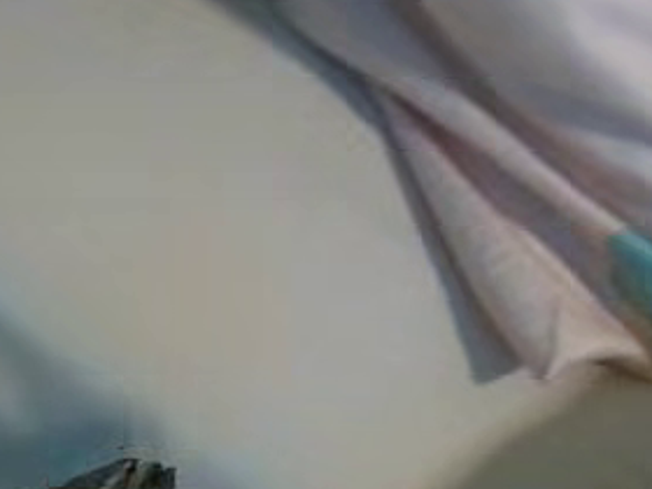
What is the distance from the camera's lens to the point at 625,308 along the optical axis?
0.897 ft

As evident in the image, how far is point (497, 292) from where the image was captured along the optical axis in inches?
10.45

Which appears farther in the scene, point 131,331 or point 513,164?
point 513,164

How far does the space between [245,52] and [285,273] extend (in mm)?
71

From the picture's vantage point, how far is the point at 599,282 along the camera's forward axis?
27.2 centimetres

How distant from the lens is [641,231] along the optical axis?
27.0cm

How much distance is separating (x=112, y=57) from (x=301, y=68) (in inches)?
2.17

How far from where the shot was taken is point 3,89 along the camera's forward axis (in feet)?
0.84

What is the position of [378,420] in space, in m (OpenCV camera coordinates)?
(0.014, 0.046, 0.245)

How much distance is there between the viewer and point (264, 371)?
24.1cm

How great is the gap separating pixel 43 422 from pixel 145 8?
124 mm

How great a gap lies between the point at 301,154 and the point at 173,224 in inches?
1.74

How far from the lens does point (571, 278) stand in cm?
27.0

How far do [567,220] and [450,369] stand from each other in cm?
5.6

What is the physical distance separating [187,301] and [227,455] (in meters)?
0.04

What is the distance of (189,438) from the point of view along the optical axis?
0.23 meters

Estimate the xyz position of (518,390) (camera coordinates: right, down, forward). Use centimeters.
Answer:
(5.3, 4.1, 26.0)

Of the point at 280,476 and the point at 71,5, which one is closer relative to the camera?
the point at 280,476

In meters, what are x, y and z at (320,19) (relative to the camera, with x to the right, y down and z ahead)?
(-0.002, -0.066, 0.288)

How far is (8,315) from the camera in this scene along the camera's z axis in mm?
233

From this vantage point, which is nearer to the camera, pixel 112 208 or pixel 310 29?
pixel 112 208
